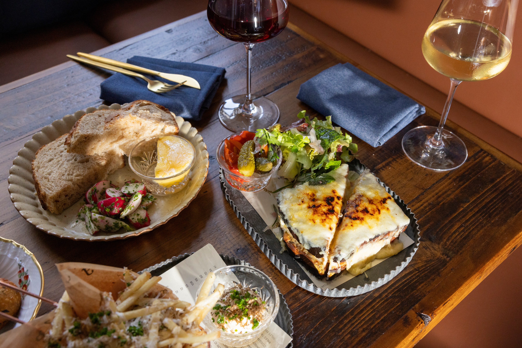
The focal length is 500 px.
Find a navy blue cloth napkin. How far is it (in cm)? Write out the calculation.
Pixel: (359, 103)
Endpoints: (304, 82), (411, 121)
Apparent size = √((411 - 304)² + (121 - 82)²) = 114 px
Actual size ≈ 17.1 cm
Distance from the camera = focal length · actual size / apparent size = 500 · 17.1 / 114 = 75.0 cm
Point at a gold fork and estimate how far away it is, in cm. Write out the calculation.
Pixel: (150, 82)
Endpoints: (67, 55), (178, 86)
Apparent size = √((178 - 67)² + (86 - 55)²) = 115 px
Actual size ≈ 17.9 cm
Distance from the camera = focal length · actual size / apparent size = 500 · 17.9 / 115 = 77.8 cm
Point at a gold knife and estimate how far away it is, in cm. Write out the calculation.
Pixel: (144, 70)
Endpoints: (76, 53), (200, 87)
Apparent size = √((200 - 76)² + (87 - 53)²) = 129 px
Actual size ≈ 20.1 cm
Distance from the camera = focal length · actual size / apparent size = 500 · 20.1 / 129 = 77.9 cm
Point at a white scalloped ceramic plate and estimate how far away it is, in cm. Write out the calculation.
Pixel: (120, 176)
Endpoints: (9, 190), (205, 177)
Apparent size = √((205 - 9)² + (190 - 177)²) = 196 px
Actual size ≈ 24.5 cm
Distance from the camera = focal length · actual size / apparent size = 500 · 24.5 / 196 = 62.5 cm
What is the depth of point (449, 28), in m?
0.618
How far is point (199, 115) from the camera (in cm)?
73.4
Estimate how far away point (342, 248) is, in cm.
54.5
